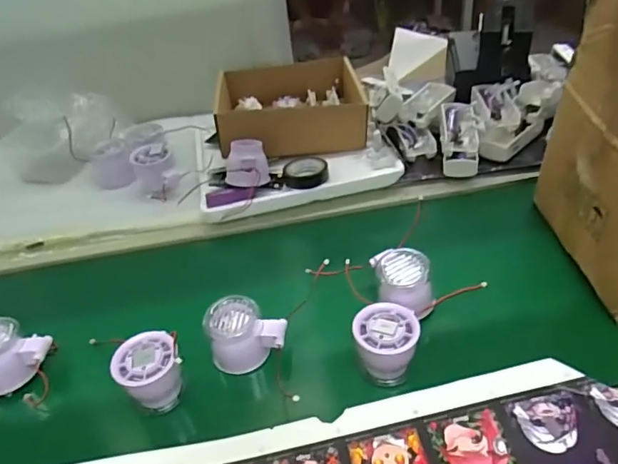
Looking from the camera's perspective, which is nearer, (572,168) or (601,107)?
(601,107)

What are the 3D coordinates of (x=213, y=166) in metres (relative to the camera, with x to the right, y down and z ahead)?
(-0.130, -0.089, 0.690)

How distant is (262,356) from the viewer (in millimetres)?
497

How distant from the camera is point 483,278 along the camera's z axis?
1.833 ft

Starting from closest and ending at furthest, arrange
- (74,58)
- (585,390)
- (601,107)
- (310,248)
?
1. (585,390)
2. (601,107)
3. (310,248)
4. (74,58)

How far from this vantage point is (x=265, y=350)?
503 mm

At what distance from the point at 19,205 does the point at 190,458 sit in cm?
58.7

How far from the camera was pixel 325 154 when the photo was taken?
71.9 cm

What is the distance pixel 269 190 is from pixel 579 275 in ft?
1.250

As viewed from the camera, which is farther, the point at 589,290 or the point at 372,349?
the point at 589,290

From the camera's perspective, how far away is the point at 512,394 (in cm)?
42.3

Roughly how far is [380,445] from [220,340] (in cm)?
17.4

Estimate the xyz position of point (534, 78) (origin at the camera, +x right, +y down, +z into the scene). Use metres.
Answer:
(0.335, -0.227, 0.747)

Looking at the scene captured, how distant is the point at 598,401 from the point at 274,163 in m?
0.464

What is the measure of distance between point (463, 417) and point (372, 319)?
11.0cm

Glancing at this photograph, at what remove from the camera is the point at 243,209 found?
64.0 centimetres

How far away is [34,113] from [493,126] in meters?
0.690

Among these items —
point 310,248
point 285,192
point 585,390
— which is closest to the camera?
point 585,390

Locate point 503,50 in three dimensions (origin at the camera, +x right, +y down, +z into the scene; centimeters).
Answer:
(27.7, -25.9, 71.9)

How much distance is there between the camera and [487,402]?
421 millimetres

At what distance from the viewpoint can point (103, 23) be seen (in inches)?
35.32

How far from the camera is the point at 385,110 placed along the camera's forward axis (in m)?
0.728

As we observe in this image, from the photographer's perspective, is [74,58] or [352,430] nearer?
[352,430]
